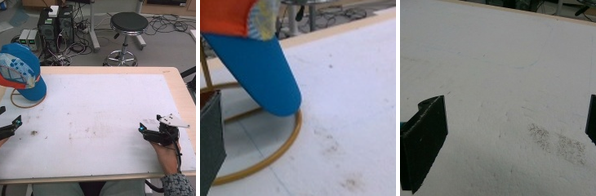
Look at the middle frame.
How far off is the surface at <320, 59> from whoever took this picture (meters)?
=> about 0.40m
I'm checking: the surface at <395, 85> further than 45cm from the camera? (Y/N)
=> N
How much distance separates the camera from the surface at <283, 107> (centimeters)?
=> about 24cm
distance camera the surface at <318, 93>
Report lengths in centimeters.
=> about 33cm
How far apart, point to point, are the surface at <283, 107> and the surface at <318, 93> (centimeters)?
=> about 9cm
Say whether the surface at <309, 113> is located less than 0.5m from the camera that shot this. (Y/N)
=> Y
